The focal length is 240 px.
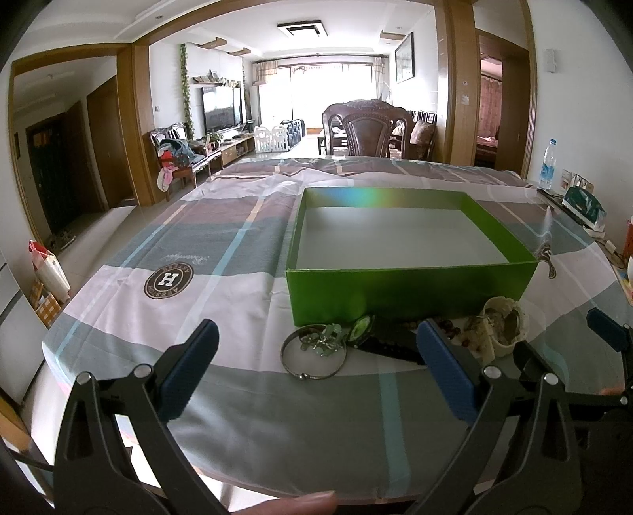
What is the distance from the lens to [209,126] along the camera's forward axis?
370.1cm

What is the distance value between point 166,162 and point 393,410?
330.0cm

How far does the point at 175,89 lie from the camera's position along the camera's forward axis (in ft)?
8.715

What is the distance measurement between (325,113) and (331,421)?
121.3 centimetres

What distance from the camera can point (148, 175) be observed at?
8.288 ft

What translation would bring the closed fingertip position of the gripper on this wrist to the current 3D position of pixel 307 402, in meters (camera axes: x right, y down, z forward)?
(-0.008, 0.089, 0.041)

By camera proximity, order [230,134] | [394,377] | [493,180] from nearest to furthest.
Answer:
[394,377] → [493,180] → [230,134]

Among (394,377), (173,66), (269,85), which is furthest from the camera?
(269,85)

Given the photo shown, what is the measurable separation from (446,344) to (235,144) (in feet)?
14.789

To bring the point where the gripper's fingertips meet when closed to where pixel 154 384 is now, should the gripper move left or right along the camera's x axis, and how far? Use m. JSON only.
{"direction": "left", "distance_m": 0.054}

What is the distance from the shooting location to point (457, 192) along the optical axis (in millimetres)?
357

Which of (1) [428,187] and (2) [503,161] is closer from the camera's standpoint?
(1) [428,187]

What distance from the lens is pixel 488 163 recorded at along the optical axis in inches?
127.28

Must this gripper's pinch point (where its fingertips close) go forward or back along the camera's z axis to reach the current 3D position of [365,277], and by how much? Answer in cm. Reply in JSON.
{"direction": "forward", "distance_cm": 6.8}

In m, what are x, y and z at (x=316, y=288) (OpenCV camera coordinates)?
(-0.001, 0.032, 0.205)

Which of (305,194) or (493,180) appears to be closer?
(305,194)

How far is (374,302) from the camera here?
0.709ft

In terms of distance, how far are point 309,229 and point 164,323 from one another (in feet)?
0.851

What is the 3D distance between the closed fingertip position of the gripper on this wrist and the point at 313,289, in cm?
7.5

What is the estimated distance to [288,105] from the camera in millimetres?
5149

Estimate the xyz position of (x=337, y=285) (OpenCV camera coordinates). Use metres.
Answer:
(0.017, 0.028, 0.203)

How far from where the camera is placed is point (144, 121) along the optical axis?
7.255ft

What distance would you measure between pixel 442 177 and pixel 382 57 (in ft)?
19.078

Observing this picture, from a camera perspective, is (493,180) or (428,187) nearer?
(428,187)

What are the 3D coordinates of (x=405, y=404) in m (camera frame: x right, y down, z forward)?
(0.073, 0.127, 0.163)

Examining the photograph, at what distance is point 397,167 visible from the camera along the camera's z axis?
2.395 ft

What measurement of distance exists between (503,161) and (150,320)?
3.856 metres
